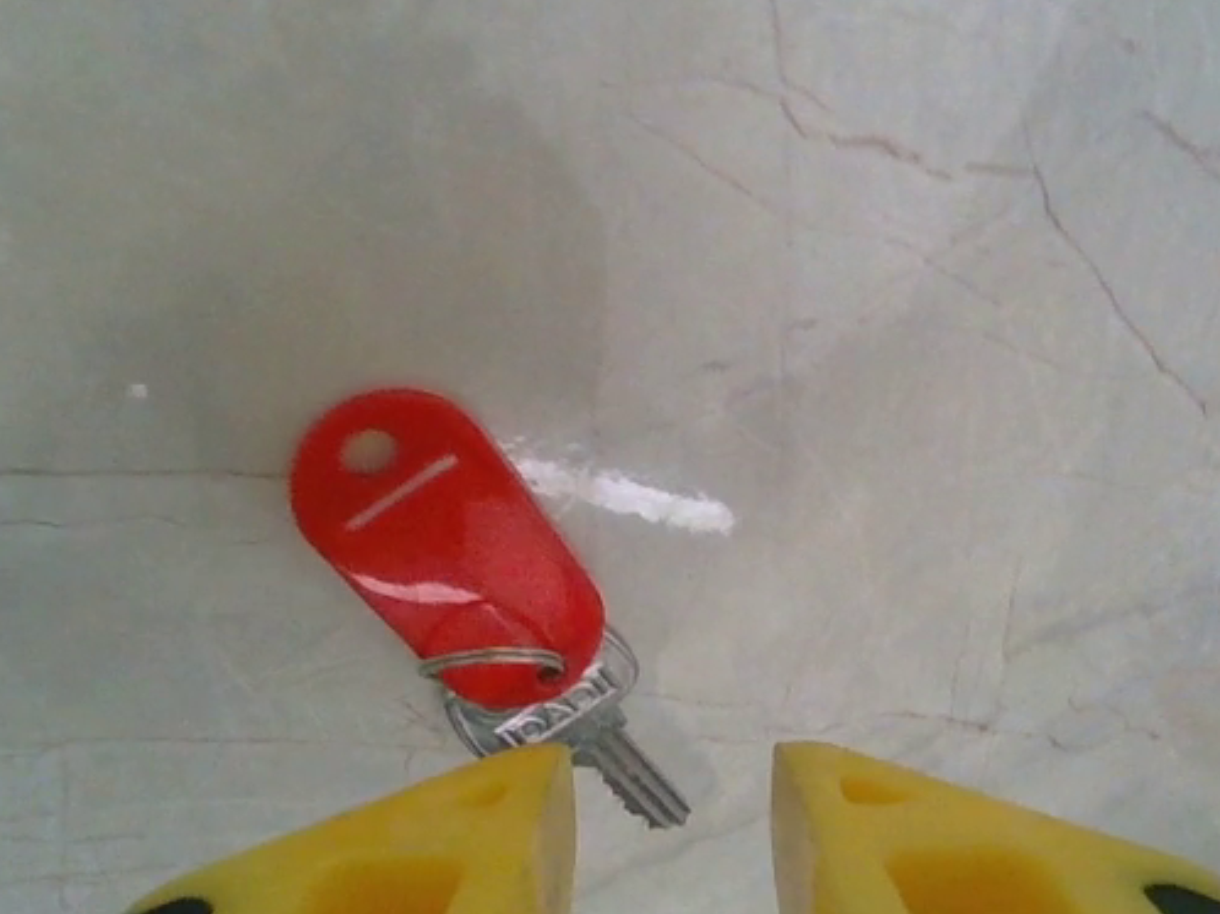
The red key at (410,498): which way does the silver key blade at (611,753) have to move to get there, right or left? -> left
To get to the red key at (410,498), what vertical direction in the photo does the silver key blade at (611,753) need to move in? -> up
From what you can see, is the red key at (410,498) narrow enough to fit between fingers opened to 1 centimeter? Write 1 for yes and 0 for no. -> 0
